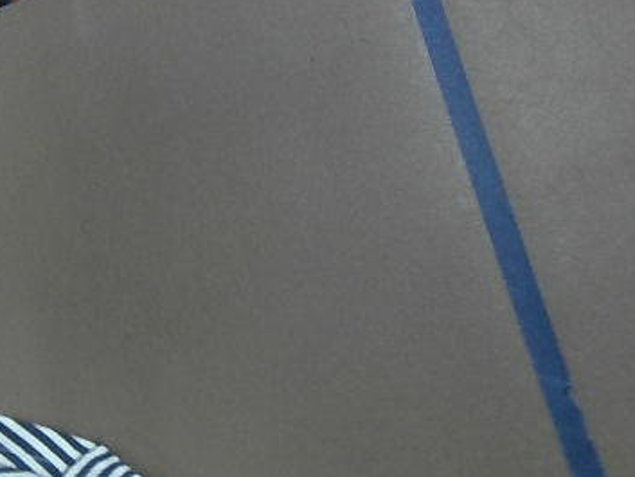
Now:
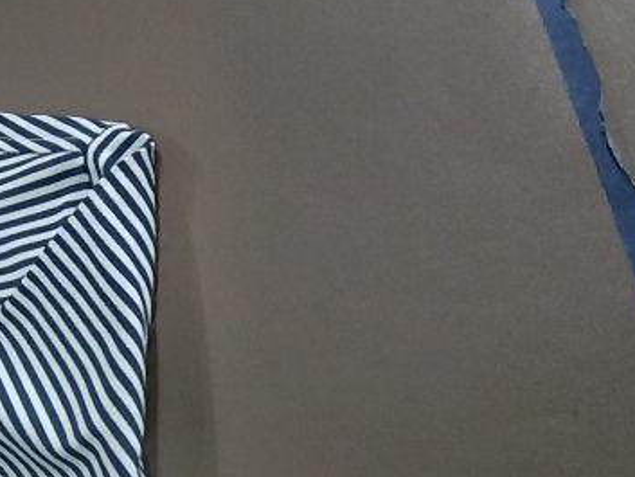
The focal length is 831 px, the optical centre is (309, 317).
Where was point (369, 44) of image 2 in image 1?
[372, 399]
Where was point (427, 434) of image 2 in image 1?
out of view
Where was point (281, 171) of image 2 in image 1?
out of view
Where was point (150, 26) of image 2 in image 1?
[131, 334]
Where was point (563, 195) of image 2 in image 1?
out of view
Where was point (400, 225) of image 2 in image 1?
out of view
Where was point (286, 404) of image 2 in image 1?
out of view
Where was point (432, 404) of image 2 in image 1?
out of view
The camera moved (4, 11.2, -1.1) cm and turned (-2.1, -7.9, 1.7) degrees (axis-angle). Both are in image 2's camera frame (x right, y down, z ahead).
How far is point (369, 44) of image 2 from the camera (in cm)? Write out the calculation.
In image 1: (372, 399)
Lens distortion: small
With the camera's turn undone = (372, 399) rotated by (2.1, 7.9, -1.7) degrees = (491, 366)
Disparity in y = 366 - 44 = 322 px
Pixels from centre = 366 - 317 = 49 px
Depth = (focal length * move down - pixels from centre * move ahead) / disparity = (831 * 11.2 - 49 * (-1.1)) / 322 = (9307.2 - (-53.9)) / 322 = 9361.1 / 322 = 29.1 cm
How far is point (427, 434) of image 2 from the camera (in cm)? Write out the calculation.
In image 1: out of view, so can't triangulate
Depth by eye ≈ 25.9 cm
